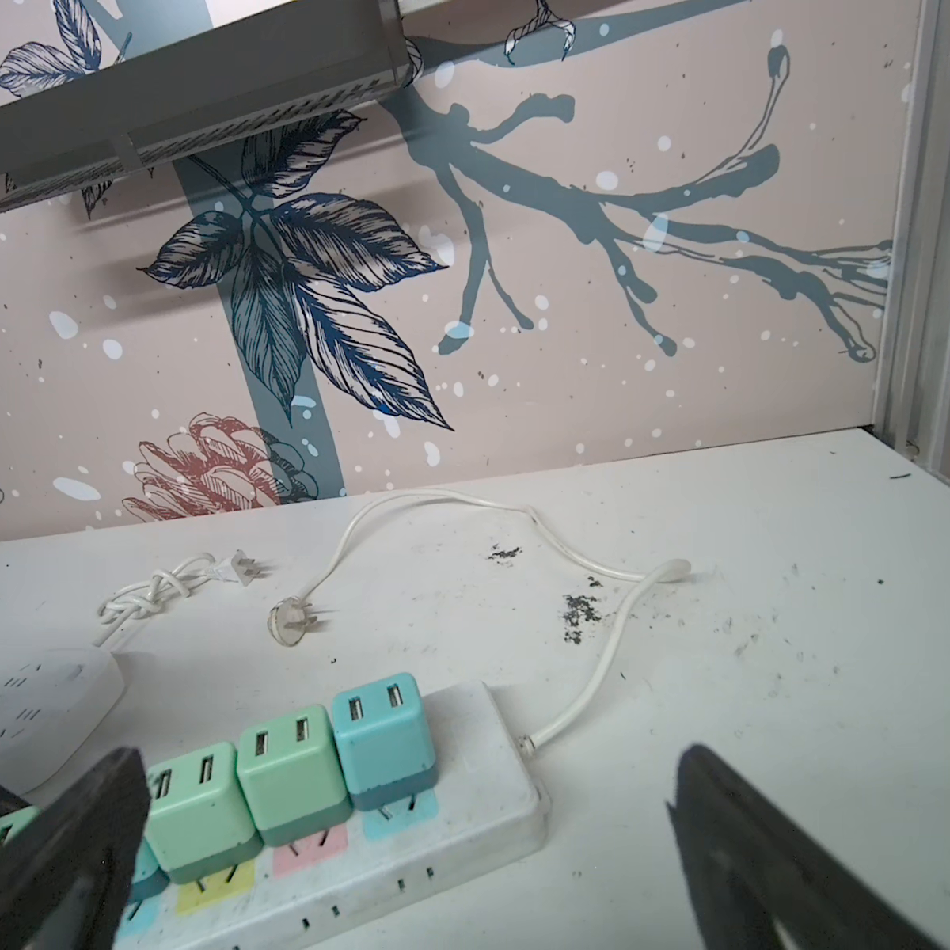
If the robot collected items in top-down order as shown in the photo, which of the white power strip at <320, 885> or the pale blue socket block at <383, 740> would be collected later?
the white power strip
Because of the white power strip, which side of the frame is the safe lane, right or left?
right
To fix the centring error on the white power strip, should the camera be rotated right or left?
left
